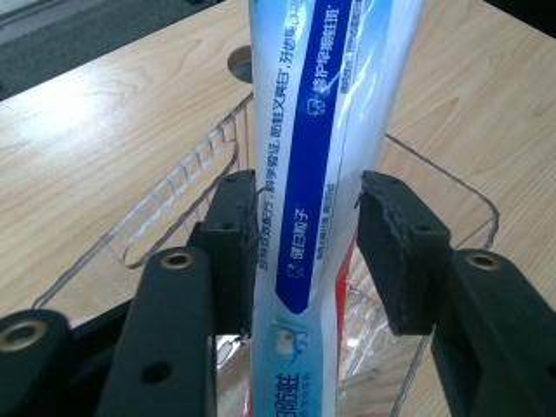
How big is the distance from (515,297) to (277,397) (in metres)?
0.074

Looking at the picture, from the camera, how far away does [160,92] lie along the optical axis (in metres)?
0.282

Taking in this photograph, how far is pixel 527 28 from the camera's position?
0.362m

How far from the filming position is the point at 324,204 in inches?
3.83

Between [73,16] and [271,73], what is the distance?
149.3cm

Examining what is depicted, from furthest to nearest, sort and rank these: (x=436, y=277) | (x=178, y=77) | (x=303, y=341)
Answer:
(x=178, y=77) > (x=303, y=341) > (x=436, y=277)

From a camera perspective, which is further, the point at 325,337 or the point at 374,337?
the point at 374,337

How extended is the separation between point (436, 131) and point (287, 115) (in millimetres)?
225

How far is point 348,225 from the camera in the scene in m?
0.105

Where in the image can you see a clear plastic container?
(169,190)

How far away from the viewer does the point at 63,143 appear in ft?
0.829

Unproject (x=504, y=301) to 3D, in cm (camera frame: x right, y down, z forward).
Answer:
(3.9, 1.6, 6.3)

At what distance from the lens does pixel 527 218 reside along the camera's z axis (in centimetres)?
24.7

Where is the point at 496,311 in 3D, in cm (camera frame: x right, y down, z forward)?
(3.6, 1.7, 6.1)

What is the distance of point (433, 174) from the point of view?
12.7cm

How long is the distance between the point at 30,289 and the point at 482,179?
28.9 cm

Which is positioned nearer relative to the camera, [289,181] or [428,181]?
[289,181]

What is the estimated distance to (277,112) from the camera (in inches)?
3.70
